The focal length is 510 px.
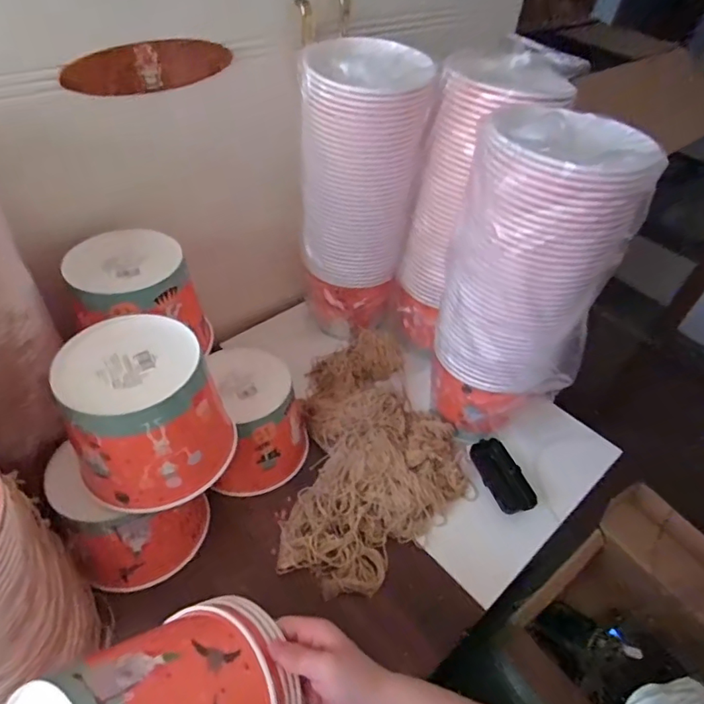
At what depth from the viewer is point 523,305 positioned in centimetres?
56.7

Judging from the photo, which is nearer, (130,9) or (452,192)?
(452,192)

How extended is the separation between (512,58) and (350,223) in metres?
0.288

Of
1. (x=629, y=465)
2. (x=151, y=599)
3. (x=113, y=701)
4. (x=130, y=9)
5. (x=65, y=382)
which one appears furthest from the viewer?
(x=629, y=465)

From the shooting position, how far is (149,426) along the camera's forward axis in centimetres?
44.5

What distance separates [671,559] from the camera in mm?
887

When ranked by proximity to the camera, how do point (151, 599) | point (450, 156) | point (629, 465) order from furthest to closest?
point (629, 465) → point (450, 156) → point (151, 599)

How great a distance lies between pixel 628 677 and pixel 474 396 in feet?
1.402

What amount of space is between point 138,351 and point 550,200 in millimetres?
419

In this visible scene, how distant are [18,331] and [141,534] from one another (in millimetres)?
236

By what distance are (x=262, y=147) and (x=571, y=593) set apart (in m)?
0.805

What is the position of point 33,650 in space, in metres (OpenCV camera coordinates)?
(-0.285, 0.267, 0.453)

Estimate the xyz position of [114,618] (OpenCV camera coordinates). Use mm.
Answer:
(-261, 293, 557)

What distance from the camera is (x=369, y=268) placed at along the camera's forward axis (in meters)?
0.772

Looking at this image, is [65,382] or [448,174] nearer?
[65,382]

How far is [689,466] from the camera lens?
0.812 meters

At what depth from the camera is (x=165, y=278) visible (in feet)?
1.893

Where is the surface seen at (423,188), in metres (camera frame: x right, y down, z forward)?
(0.099, -0.226, 0.700)

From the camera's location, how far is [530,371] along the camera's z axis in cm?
63.8

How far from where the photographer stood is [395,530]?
25.39 inches

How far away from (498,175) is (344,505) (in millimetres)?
428

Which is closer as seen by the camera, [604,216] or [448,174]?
[604,216]

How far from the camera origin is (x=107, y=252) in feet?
1.950
